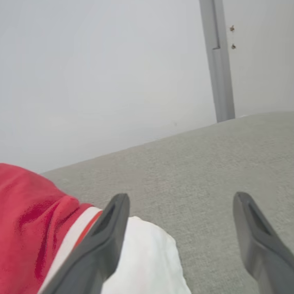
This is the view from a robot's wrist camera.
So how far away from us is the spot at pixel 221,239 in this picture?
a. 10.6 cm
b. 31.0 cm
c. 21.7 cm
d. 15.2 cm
c

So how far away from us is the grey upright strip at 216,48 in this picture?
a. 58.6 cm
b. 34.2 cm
a

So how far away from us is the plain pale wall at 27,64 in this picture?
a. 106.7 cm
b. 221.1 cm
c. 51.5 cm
c

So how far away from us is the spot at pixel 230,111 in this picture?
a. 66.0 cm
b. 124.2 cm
a

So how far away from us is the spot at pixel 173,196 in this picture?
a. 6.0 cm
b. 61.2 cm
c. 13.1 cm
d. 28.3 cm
d

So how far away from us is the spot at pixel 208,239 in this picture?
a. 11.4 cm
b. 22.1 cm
b

